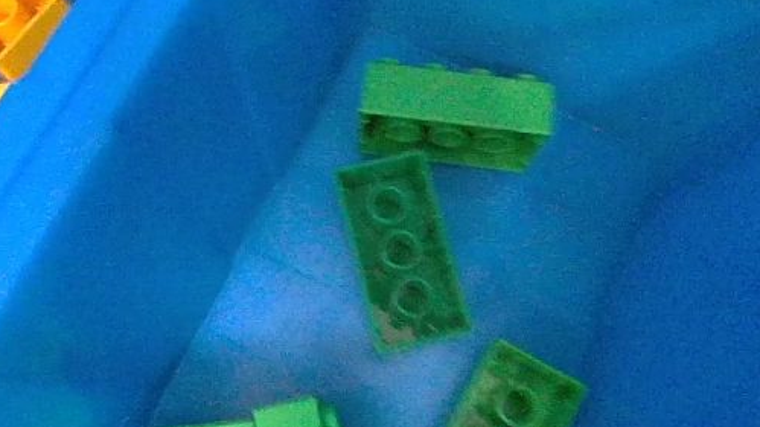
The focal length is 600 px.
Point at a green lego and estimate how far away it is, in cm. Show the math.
Position in the image: (390, 209)
Endpoints: (376, 161), (424, 341)
Apparent size = √((424 − 376)² + (341 − 161)²) = 186 px
True size ≈ 6.2 cm
Depth = focal length × true size ÷ apparent size = 600 × 6.2 ÷ 186 = 20.0 cm
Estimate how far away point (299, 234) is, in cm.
22.0
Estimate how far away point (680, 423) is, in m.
0.132
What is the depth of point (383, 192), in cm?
20.1
